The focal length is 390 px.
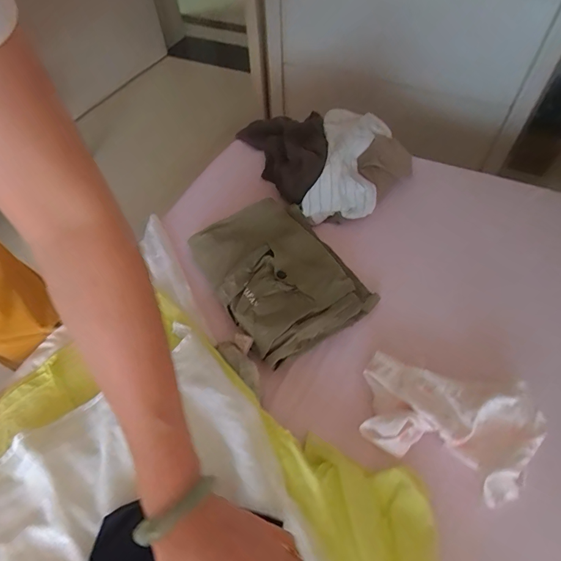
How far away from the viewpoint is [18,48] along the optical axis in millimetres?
223

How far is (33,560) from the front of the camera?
394 mm

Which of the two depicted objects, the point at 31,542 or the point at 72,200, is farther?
the point at 31,542

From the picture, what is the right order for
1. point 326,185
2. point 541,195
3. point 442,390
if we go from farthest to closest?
1. point 541,195
2. point 326,185
3. point 442,390

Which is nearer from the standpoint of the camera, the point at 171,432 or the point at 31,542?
the point at 171,432

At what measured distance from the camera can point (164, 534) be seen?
0.883 feet

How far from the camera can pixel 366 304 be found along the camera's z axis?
23.76 inches

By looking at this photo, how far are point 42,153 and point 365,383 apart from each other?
0.454m

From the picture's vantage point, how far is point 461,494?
743 millimetres

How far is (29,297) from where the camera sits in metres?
0.547

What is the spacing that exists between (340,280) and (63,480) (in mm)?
439

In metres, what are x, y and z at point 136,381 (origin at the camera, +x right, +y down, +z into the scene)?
(-0.103, 0.072, 0.276)

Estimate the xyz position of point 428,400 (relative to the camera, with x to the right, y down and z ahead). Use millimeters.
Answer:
(190, 154, 497)

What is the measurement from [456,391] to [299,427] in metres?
0.207

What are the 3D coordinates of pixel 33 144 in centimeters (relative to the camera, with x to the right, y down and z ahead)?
(-15.8, -8.7, 24.7)

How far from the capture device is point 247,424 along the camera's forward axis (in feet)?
1.479

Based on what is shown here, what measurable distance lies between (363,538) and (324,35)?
3.974ft

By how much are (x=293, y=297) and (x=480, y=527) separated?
1.853ft

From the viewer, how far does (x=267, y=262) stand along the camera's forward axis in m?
0.620

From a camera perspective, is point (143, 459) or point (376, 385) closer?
point (143, 459)

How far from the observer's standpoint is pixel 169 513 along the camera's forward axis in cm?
26.8

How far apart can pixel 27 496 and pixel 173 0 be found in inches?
89.72

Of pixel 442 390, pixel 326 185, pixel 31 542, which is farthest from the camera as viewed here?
pixel 326 185
